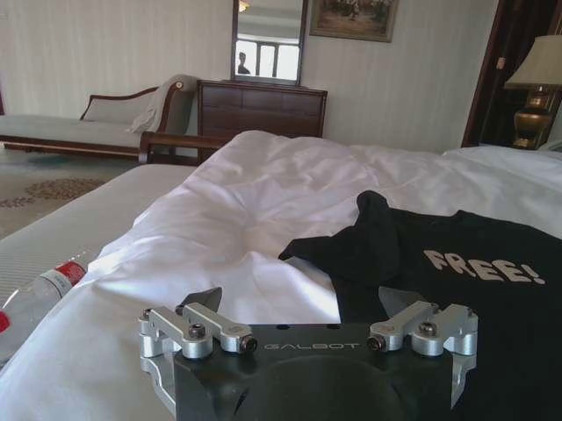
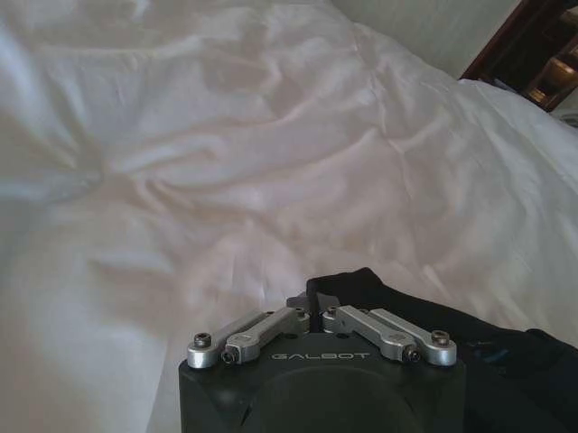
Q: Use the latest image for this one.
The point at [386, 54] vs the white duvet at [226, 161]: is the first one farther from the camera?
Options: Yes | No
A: Yes
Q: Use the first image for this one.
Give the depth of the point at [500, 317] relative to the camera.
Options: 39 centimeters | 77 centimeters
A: 39 centimeters
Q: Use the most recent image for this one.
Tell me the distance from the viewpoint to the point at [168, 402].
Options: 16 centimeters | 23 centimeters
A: 16 centimeters
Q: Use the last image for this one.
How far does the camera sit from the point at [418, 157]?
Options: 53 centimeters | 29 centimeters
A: 53 centimeters
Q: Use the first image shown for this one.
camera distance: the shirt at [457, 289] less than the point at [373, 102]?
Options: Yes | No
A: Yes
